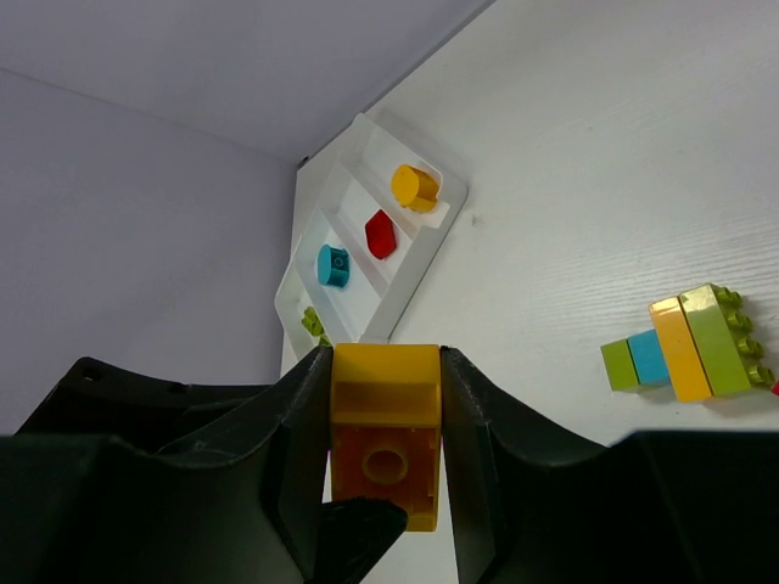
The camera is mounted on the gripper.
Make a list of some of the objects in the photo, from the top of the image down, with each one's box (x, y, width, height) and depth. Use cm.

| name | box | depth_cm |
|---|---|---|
| white divided tray | [275, 114, 192, 245] | 62.3 |
| yellow cylinder block | [392, 164, 47, 49] | 54.1 |
| red toy block | [365, 210, 32, 49] | 60.7 |
| blue toy block | [318, 245, 31, 43] | 68.2 |
| green toy block | [679, 283, 95, 114] | 26.4 |
| green toy piece | [302, 307, 22, 30] | 73.5 |
| blue toy block | [628, 328, 43, 58] | 29.9 |
| green toy block | [601, 339, 38, 52] | 31.5 |

